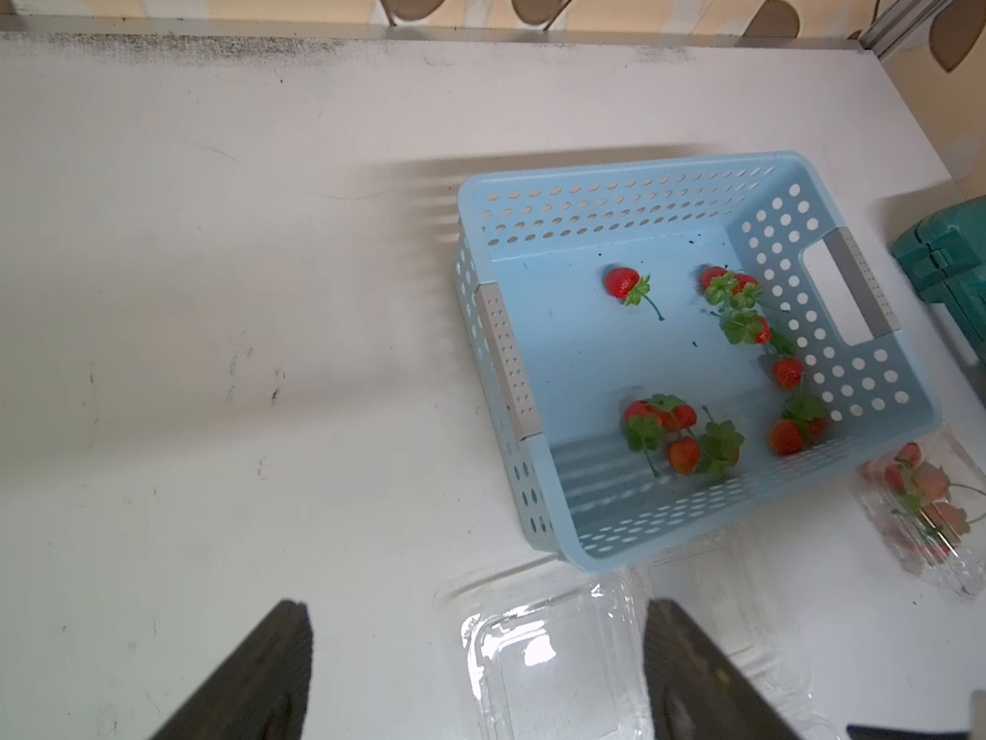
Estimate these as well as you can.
the blue basket at (508, 366) left-right offset = right: 1.5 cm
the blue basket at (508, 366) distance along gripper axis = 15.7 cm
